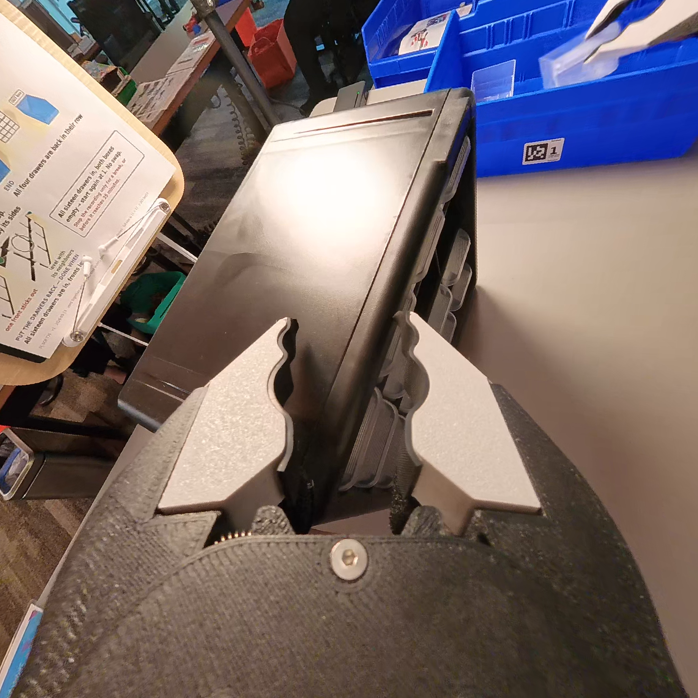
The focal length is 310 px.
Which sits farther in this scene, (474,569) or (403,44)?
(403,44)

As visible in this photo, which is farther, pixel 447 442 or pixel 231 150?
pixel 231 150

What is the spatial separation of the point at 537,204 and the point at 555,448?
41.4 centimetres

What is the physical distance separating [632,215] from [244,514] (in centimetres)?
46.3

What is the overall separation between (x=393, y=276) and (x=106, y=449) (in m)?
2.221

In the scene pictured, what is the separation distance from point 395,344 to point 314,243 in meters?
0.077

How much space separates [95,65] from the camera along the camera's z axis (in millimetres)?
1615

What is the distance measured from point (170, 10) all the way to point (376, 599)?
19.353 ft

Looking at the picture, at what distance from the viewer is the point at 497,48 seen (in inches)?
17.47

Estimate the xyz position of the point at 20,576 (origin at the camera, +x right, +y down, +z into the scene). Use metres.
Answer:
(-1.773, 1.231, 1.628)

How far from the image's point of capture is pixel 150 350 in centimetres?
20.1

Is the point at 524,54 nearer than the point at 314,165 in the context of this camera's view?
No

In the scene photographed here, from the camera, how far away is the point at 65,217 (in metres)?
0.340

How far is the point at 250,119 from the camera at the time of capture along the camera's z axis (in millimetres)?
2131

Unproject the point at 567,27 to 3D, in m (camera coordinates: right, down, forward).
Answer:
(0.283, -0.416, 0.404)

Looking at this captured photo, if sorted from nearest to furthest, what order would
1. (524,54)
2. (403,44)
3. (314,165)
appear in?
(314,165) → (524,54) → (403,44)

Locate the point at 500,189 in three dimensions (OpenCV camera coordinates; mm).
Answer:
(202, -213, 412)

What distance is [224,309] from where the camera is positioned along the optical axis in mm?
190

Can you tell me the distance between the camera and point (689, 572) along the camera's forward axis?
21.9cm

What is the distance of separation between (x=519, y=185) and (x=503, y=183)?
2.1 centimetres

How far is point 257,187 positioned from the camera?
231 mm

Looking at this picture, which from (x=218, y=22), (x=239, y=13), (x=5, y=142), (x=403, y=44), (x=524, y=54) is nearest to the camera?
(x=5, y=142)

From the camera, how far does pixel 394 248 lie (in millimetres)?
160
